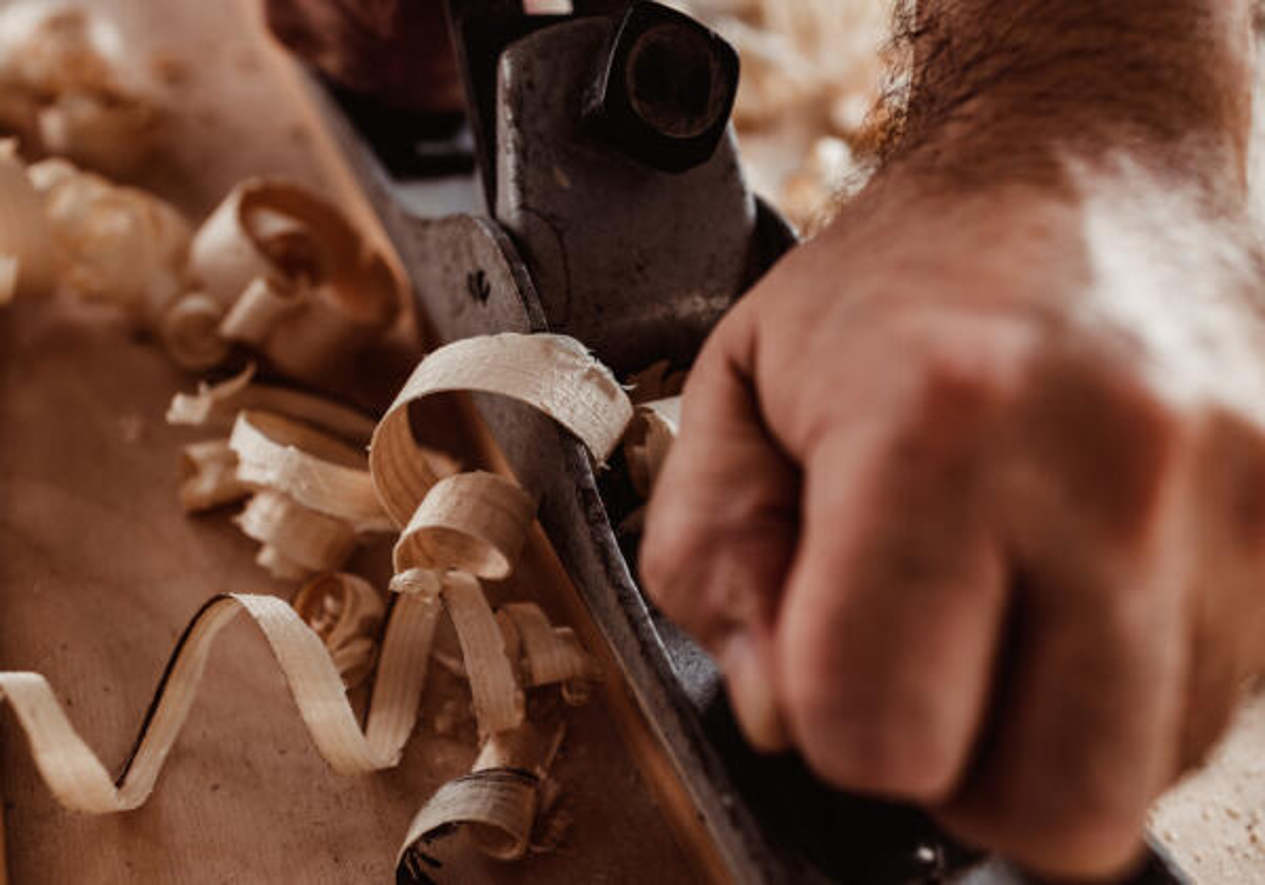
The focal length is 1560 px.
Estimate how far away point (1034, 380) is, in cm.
15.9
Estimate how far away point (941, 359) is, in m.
0.160
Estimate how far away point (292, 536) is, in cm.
28.4
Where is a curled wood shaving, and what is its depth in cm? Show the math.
Position in the image: (502, 376)
Edges: (370, 447), (606, 369)
Size in the image = √((606 - 370)² + (447 - 369)²) = 249 px
Real size ≈ 4.0 cm
Depth = focal length × real size / size in the image = 1560 × 4.0 / 249 = 25.1 cm
